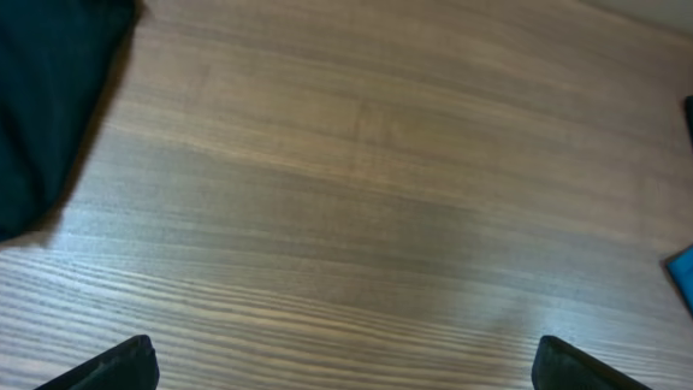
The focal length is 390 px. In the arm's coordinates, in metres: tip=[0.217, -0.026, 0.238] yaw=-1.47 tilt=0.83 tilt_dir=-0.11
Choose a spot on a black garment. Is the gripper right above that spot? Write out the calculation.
Black garment: at (41, 43)
Going straight down, the gripper lands at: (277, 357)
Gap right in the picture ≈ -0.225 m
Gap up in the picture ≈ 0.253 m
Picture right, in the arm's axes = (cos(yaw), sin(yaw)) = (cos(-1.47), sin(-1.47)) = (0.101, -0.995)
Picture up, in the arm's axes = (-sin(yaw), cos(yaw)) = (0.995, 0.101)
Move = gap right × picture right + gap up × picture up = -0.225 × (0.101, -0.995) + 0.253 × (0.995, 0.101) = (0.229, 0.249) m
New position = tip + move = (0.217, -0.026) + (0.229, 0.249) = (0.446, 0.223) m
Distance to move = √(0.229² + 0.249²) = 0.338 m
Lined up (within 0.02 m)? 0.338 ≥ 0.02, so no
